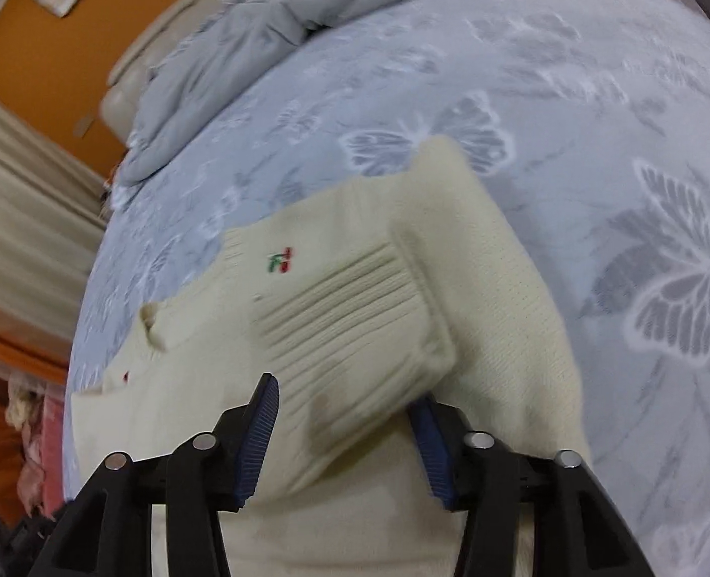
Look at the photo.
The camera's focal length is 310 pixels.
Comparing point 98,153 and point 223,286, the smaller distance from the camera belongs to point 223,286.
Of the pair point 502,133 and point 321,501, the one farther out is point 502,133.
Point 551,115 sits 16.5 centimeters from the camera.
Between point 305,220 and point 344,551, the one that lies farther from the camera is point 305,220.
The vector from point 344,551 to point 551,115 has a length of 28.7 centimeters.
